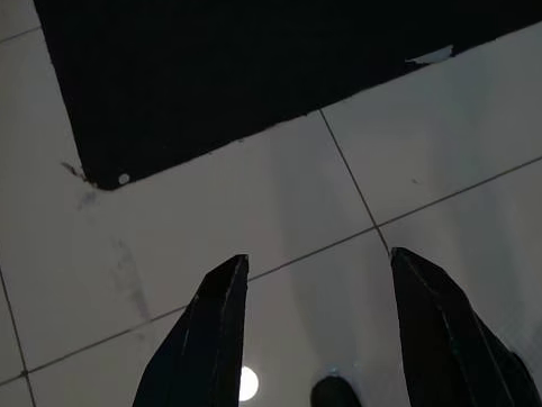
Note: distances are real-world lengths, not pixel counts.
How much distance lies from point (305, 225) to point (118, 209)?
301 millimetres

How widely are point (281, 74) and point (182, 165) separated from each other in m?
0.228

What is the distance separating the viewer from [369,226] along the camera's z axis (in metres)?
0.702

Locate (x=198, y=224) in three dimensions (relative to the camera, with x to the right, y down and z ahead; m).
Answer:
(-0.114, 0.033, 0.721)

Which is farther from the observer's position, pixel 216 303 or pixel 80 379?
pixel 80 379

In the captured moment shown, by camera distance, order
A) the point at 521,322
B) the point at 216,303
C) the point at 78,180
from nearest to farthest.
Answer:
the point at 216,303 → the point at 521,322 → the point at 78,180

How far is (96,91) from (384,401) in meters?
0.684

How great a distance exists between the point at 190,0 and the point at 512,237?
68.4 cm

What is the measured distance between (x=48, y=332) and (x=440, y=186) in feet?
2.124

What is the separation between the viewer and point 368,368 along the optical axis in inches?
25.31

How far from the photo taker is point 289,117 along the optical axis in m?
0.757

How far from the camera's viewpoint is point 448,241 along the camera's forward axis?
688 millimetres

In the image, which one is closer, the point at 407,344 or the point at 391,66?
the point at 407,344

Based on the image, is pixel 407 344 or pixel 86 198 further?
pixel 86 198

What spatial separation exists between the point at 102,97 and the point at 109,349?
42.0cm

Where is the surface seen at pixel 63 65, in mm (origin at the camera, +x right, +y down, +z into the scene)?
(-369, -246, 822)

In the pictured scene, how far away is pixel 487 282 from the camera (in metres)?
0.665

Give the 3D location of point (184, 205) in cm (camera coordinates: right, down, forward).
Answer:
(-13.6, 0.3, 73.1)

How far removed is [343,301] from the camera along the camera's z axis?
2.206 ft

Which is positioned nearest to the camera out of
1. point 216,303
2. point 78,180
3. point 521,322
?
point 216,303

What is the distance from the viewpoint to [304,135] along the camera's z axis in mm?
748

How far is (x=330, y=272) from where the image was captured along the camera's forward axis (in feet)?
2.251

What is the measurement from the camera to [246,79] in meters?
0.780
